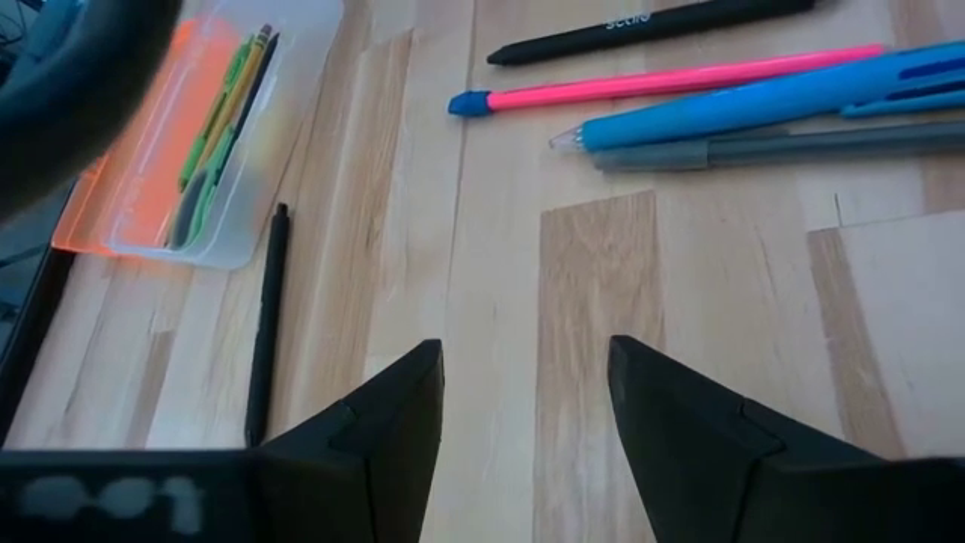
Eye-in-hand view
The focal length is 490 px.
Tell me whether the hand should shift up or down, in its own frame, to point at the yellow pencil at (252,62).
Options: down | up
up
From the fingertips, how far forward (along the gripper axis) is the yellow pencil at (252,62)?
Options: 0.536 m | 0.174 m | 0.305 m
0.305 m
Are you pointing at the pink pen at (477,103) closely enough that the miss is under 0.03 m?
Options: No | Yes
No
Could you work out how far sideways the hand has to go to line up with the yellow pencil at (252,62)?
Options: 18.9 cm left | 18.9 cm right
18.9 cm left
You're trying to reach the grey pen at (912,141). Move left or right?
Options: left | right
right
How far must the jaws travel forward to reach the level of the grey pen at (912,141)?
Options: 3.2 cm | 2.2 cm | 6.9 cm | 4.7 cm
4.7 cm
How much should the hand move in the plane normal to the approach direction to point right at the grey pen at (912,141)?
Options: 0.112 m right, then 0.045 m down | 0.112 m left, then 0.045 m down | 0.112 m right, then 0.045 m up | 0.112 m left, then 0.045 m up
0.112 m right, then 0.045 m up
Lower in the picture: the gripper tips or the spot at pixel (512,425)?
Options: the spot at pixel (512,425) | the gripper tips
the spot at pixel (512,425)
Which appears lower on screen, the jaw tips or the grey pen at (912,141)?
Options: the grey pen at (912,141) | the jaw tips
the jaw tips
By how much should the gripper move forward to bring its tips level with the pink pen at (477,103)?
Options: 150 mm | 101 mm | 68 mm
150 mm
